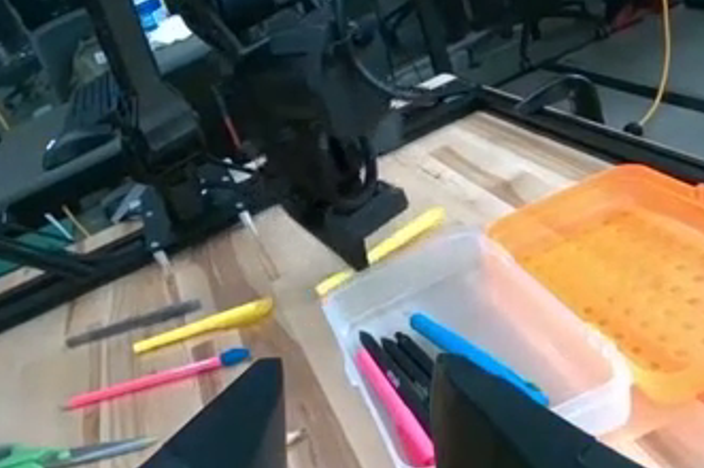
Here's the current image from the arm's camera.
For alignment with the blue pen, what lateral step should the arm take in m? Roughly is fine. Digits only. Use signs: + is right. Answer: 0.09
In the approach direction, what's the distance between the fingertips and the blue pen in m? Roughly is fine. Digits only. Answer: 0.32
